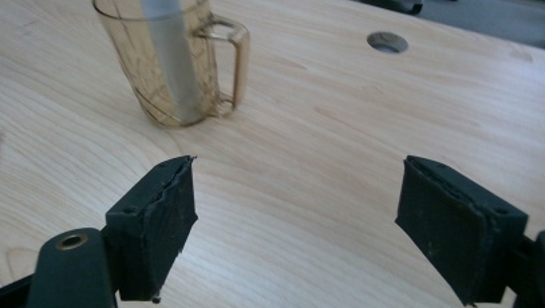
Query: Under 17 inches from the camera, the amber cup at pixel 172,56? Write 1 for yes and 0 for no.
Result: 1
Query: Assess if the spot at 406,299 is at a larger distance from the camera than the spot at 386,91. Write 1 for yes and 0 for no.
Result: 0
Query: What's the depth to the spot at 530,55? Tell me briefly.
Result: I'd estimate 13.6 inches.
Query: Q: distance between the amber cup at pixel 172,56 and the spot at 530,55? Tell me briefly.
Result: Looks like 16.0 inches.
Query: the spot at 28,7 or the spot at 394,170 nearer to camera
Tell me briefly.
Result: The spot at 394,170 is closest.
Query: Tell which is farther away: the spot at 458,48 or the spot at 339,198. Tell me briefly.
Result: Looks like the spot at 458,48.
